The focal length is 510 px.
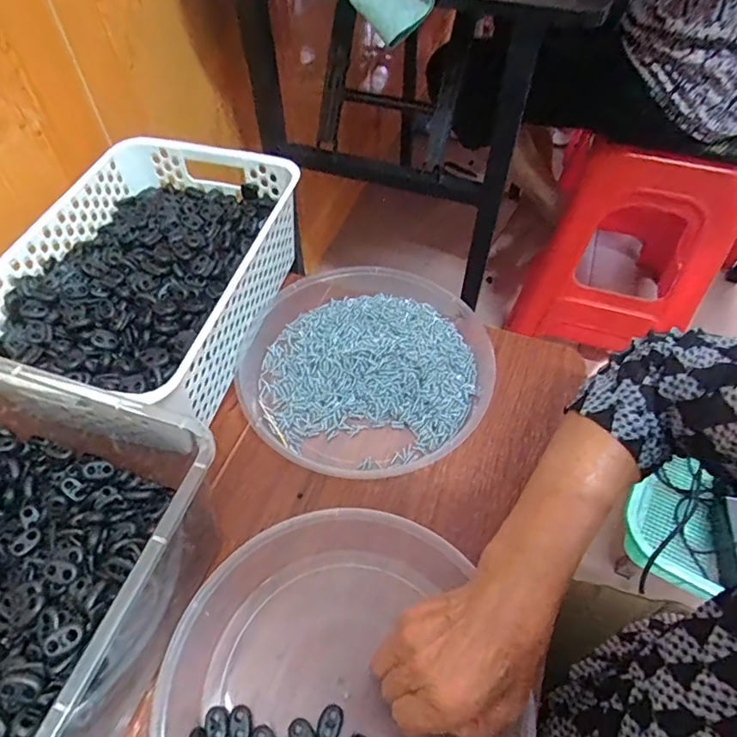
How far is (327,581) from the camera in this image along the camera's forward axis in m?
0.391

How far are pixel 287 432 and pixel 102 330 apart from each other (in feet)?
0.591

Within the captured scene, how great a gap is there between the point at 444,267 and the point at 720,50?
0.933m

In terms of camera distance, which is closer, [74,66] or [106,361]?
[106,361]

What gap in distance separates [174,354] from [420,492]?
23.5cm

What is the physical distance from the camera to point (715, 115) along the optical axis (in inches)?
30.21

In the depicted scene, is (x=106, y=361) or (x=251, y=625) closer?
(x=251, y=625)

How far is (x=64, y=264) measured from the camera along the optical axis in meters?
0.464

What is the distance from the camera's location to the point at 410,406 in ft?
1.542

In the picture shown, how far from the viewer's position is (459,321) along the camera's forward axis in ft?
1.718

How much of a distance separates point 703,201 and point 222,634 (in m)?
0.991

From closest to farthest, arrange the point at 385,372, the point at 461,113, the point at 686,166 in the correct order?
the point at 385,372, the point at 461,113, the point at 686,166

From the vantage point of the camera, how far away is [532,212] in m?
1.237

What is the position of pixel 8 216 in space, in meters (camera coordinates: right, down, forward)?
(-0.355, -0.150, 0.506)

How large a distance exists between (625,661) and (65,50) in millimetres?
741

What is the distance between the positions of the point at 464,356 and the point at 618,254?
135.6cm

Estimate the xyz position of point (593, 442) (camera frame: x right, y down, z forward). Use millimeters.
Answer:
(149, 49, 338)

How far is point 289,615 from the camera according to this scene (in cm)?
38.0

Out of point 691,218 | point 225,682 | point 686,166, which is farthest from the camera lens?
point 691,218

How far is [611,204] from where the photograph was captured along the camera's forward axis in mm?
1016

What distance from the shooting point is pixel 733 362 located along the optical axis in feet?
0.997

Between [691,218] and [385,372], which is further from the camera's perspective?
[691,218]

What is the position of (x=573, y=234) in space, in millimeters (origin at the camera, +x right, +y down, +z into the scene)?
(468, -307, 1171)
